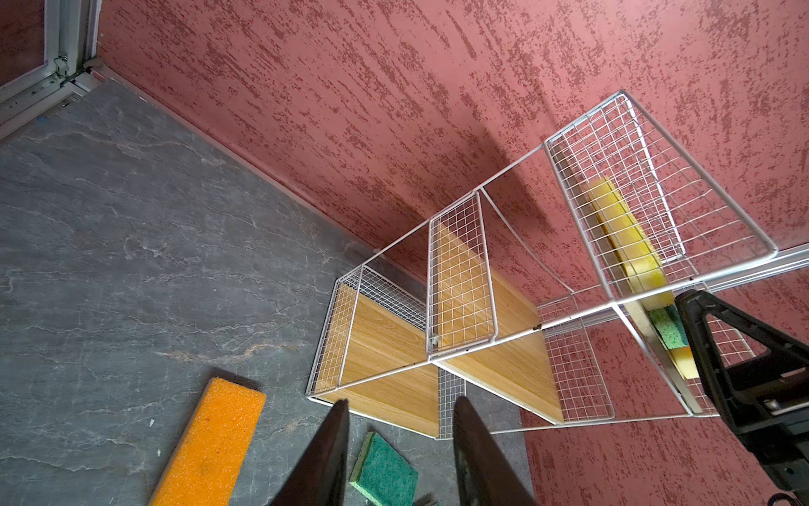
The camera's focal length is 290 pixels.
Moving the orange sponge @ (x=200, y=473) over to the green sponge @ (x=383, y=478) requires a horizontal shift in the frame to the right.
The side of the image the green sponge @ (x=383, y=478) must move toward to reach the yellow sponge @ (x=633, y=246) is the right.
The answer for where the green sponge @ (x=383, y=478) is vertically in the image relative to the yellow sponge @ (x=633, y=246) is down.
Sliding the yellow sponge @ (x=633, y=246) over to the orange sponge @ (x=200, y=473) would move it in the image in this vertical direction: down.
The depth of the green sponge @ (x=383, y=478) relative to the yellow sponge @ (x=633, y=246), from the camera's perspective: farther.
